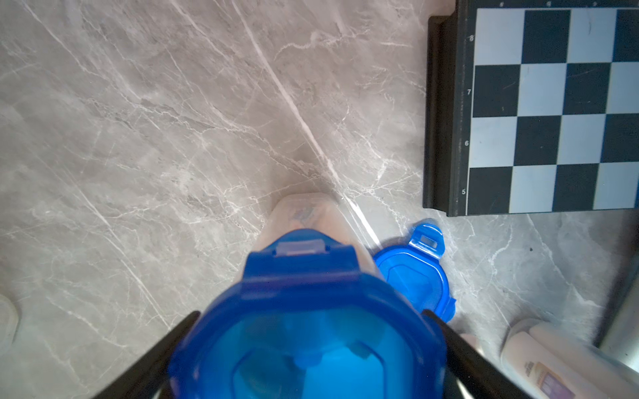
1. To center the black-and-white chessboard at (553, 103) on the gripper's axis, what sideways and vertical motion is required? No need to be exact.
Right 18 centimetres, up 7 centimetres.
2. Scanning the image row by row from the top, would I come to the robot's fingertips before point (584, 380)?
Yes.
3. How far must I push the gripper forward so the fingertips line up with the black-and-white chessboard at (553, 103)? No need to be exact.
12 centimetres.
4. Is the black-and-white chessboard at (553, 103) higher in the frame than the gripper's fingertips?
Yes.
